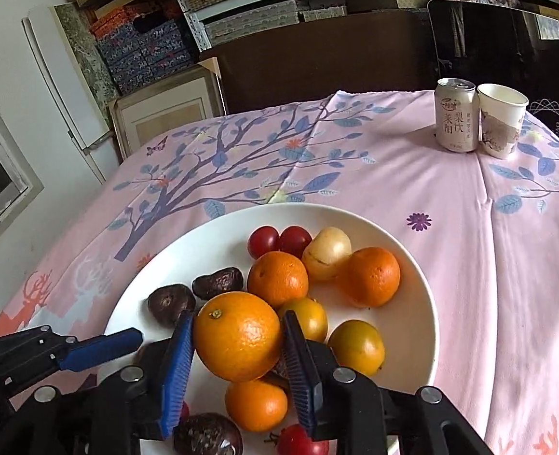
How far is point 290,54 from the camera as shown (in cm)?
101.8

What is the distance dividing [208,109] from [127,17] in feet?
2.40

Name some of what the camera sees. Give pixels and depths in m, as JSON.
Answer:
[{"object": "plate", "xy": [407, 338], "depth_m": 0.173}]

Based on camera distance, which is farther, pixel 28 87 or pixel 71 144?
pixel 71 144

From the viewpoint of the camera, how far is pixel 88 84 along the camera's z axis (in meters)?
1.18

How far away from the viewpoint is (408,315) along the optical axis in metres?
0.18

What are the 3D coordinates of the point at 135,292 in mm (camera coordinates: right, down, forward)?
(-132, 60, 247)

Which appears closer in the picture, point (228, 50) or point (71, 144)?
point (228, 50)

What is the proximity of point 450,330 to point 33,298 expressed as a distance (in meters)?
0.52

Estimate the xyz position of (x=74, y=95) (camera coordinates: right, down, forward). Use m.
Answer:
(-0.996, -0.691, 1.122)

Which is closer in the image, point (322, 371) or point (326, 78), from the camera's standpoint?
point (322, 371)

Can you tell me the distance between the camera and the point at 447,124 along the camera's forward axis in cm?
32.9

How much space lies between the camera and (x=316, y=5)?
0.97 meters

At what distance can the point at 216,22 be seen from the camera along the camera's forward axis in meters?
1.02

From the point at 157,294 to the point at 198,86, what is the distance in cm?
113.7

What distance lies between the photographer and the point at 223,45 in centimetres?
105.8

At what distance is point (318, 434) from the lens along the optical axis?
0.210 feet

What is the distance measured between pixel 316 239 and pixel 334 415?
0.17 metres
